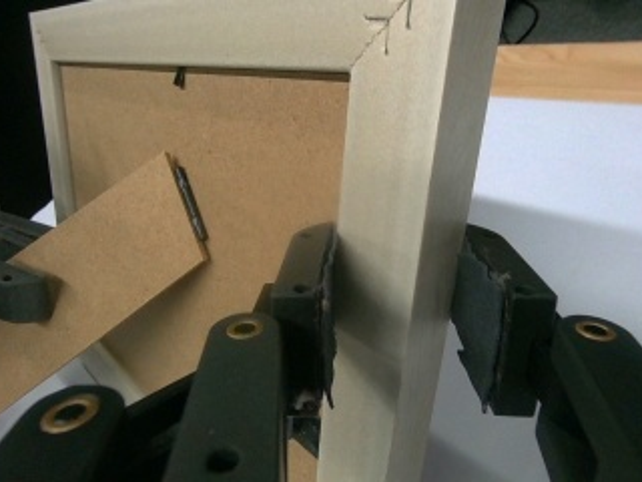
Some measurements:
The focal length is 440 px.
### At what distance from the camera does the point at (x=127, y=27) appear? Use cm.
18.0 cm

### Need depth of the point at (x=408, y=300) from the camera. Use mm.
85 mm

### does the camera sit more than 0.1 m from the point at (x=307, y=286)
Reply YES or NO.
NO

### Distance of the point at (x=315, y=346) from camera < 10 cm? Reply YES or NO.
YES

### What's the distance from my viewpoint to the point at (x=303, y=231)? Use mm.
101 mm

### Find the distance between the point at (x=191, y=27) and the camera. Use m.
0.141 m

